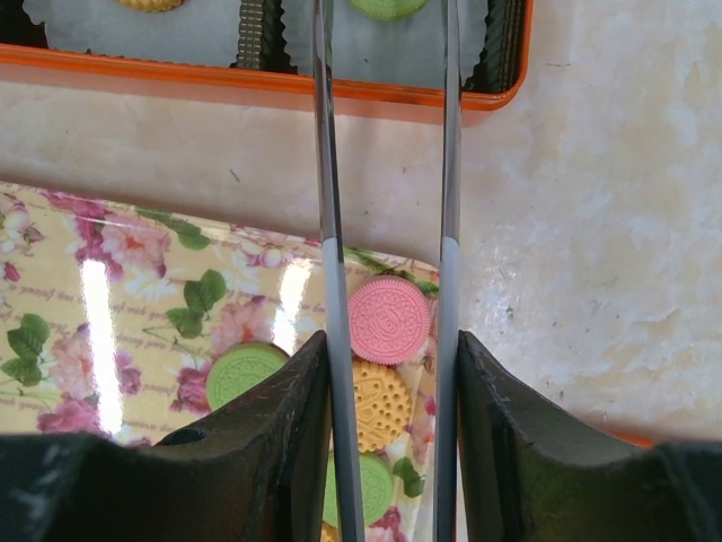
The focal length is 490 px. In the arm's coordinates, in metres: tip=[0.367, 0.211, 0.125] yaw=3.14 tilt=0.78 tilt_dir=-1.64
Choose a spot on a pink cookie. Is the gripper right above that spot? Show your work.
Pink cookie: pixel (388, 309)
Going straight down, the gripper lands at: (388, 298)
Error right in the picture ~ 0.000 m
Error up in the picture ~ -0.006 m
Picture right, in the arm's axes = (cos(yaw), sin(yaw)) = (cos(3.14), sin(3.14)) = (-1.000, 0.002)
Picture up, in the arm's axes = (-sin(yaw), cos(yaw)) = (-0.002, -1.000)
Move = error right * picture right + error up * picture up = 0.000 * (-1.000, 0.002) + (-0.006) * (-0.002, -1.000) = (0.000, 0.006) m
New position = tip + move = (0.367, 0.211) + (0.000, 0.006) = (0.367, 0.217) m
Distance to move = sqrt(0.000**2 + 0.006**2) = 0.006 m
Lined up (within 0.02 m)? 0.006 < 0.02, so yes
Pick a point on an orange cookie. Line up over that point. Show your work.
Orange cookie: pixel (381, 395)
Going straight down, the gripper lands at: (388, 298)
Error right in the picture ~ -0.003 m
Error up in the picture ~ -0.049 m
Picture right, in the arm's axes = (cos(yaw), sin(yaw)) = (cos(3.14), sin(3.14)) = (-1.000, 0.002)
Picture up, in the arm's axes = (-sin(yaw), cos(yaw)) = (-0.002, -1.000)
Move = error right * picture right + error up * picture up = -0.003 * (-1.000, 0.002) + (-0.049) * (-0.002, -1.000) = (0.003, 0.049) m
New position = tip + move = (0.367, 0.211) + (0.003, 0.049) = (0.370, 0.260) m
Distance to move = sqrt(0.003**2 + 0.049**2) = 0.049 m
Lined up before the move (within 0.02 m)? 0.049 >= 0.02, so no
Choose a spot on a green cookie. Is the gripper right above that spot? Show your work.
Green cookie: pixel (253, 360)
Going straight down, the gripper lands at: (388, 298)
Error right in the picture ~ -0.067 m
Error up in the picture ~ -0.031 m
Picture right, in the arm's axes = (cos(yaw), sin(yaw)) = (cos(3.14), sin(3.14)) = (-1.000, 0.002)
Picture up, in the arm's axes = (-sin(yaw), cos(yaw)) = (-0.002, -1.000)
Move = error right * picture right + error up * picture up = -0.067 * (-1.000, 0.002) + (-0.031) * (-0.002, -1.000) = (0.067, 0.031) m
New position = tip + move = (0.367, 0.211) + (0.067, 0.031) = (0.434, 0.242) m
Distance to move = sqrt(0.067**2 + 0.031**2) = 0.074 m
Lined up (within 0.02 m)? 0.074 >= 0.02, so no
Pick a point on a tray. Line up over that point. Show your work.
Tray: pixel (80, 281)
Going straight down, the gripper lands at: (388, 298)
Error right in the picture ~ -0.151 m
Error up in the picture ~ 0.009 m
Picture right, in the arm's axes = (cos(yaw), sin(yaw)) = (cos(3.14), sin(3.14)) = (-1.000, 0.002)
Picture up, in the arm's axes = (-sin(yaw), cos(yaw)) = (-0.002, -1.000)
Move = error right * picture right + error up * picture up = -0.151 * (-1.000, 0.002) + 0.009 * (-0.002, -1.000) = (0.151, -0.009) m
New position = tip + move = (0.367, 0.211) + (0.151, -0.009) = (0.518, 0.202) m
Distance to move = sqrt(0.151**2 + (-0.009)**2) = 0.151 m
Lined up before the move (within 0.02 m)? 0.151 >= 0.02, so no
